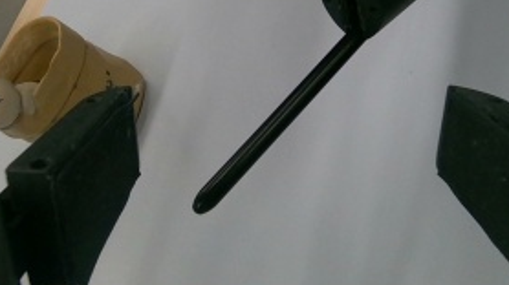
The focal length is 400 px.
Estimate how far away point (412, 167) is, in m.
0.18
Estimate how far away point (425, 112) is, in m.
0.19
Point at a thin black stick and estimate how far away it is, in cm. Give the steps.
Position in the image: (303, 95)
Opposite edges: (195, 211), (356, 36)
Apparent size = sqrt((356 - 195)**2 + (211 - 36)**2) = 238 px
Actual size ~ 6.7 cm
Depth = focal length * actual size / apparent size = 400 * 6.7 / 238 = 11.3 cm
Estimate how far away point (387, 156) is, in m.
0.19
